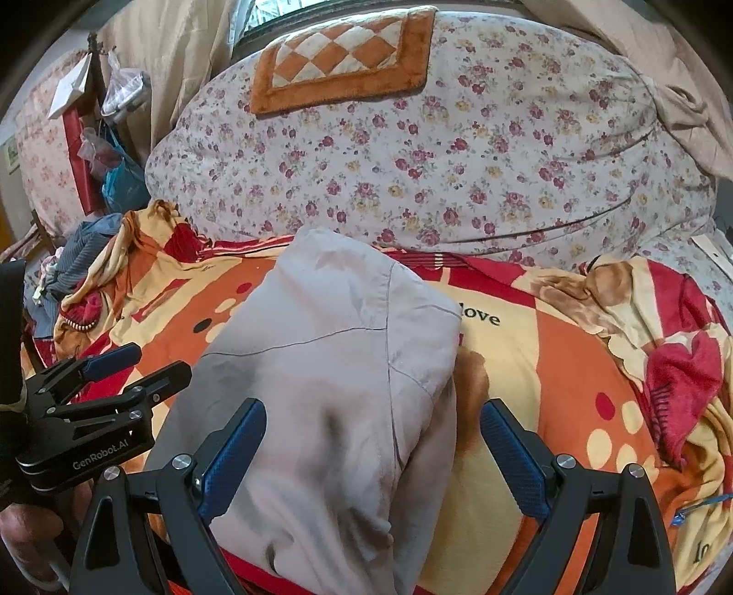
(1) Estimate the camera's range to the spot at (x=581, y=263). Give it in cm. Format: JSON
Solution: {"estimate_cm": 38.5}
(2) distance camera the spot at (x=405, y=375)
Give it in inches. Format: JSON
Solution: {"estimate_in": 6.4}
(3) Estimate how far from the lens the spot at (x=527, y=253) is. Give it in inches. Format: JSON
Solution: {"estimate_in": 16.4}
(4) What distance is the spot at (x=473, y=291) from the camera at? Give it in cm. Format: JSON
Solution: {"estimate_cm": 37.9}
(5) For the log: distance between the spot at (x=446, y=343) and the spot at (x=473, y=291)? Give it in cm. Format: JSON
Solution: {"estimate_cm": 22.4}
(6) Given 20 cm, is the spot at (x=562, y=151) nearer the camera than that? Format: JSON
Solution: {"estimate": false}
